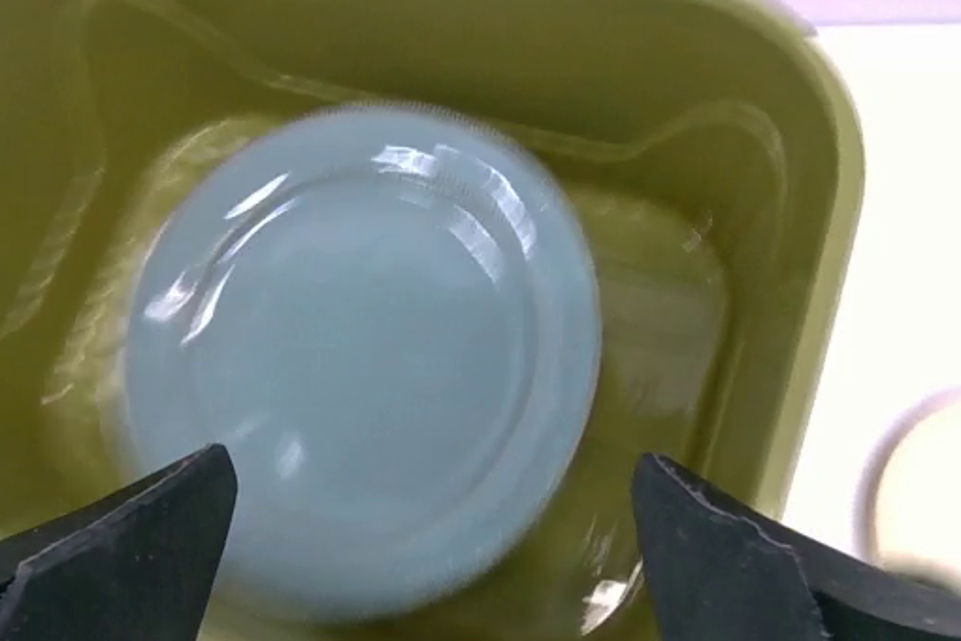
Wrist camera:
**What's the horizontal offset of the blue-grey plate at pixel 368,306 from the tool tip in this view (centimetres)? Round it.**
left 4

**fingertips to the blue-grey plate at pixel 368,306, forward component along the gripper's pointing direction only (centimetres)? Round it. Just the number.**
16

